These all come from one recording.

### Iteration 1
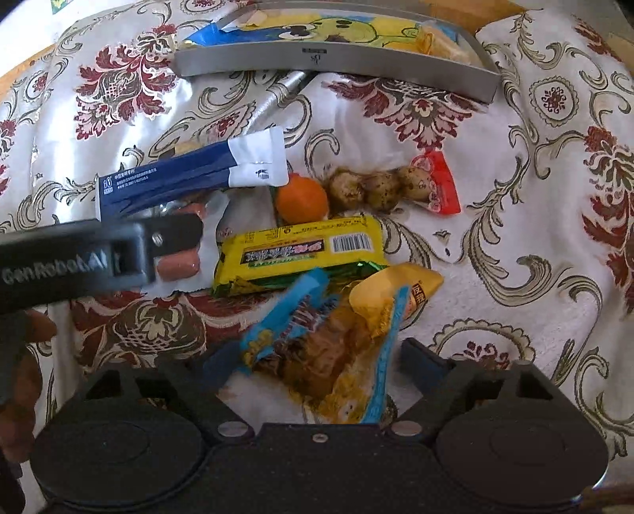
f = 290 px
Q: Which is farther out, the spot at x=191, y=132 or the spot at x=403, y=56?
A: spot at x=191, y=132
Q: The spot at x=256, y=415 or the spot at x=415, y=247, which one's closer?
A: spot at x=256, y=415
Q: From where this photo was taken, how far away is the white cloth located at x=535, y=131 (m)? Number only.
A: 0.217
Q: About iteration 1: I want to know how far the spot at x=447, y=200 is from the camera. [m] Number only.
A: 0.207
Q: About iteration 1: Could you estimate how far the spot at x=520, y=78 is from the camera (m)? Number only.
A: 0.230

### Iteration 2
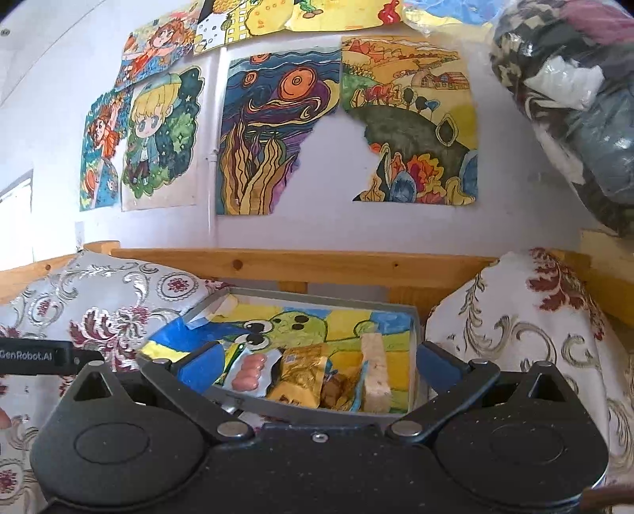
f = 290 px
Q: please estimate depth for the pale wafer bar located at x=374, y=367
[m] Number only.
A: 0.304

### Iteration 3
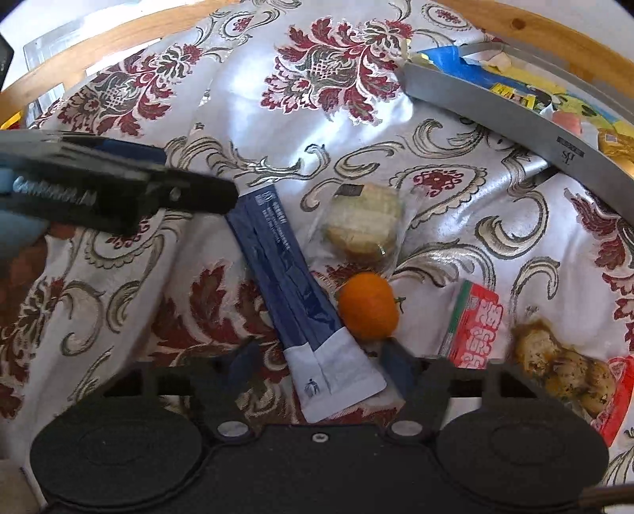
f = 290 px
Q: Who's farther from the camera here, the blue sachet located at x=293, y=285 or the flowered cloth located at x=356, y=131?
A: flowered cloth
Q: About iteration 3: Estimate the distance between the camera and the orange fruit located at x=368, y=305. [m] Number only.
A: 0.145
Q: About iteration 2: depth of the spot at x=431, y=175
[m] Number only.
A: 0.500
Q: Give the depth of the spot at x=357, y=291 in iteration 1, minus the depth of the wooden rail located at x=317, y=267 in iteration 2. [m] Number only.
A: -0.347
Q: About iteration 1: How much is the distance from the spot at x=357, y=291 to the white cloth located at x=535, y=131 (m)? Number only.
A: 0.260
